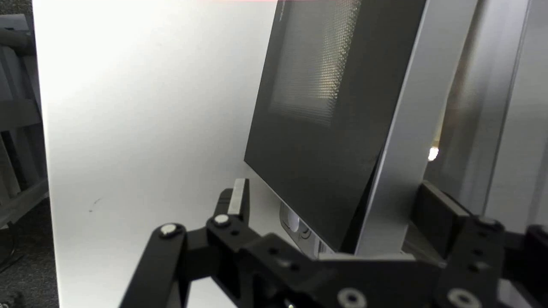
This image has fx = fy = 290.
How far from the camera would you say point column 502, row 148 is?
The depth is 16 centimetres.
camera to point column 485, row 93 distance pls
It's 16 centimetres away.
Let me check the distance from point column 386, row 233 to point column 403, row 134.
My estimate is 5 centimetres.
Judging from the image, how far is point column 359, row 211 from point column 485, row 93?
roughly 10 centimetres
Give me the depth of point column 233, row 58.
The camera is 35 centimetres from point column 233, row 58.
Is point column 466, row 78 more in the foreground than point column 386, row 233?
No.
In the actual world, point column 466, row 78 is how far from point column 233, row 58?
25 centimetres or so.
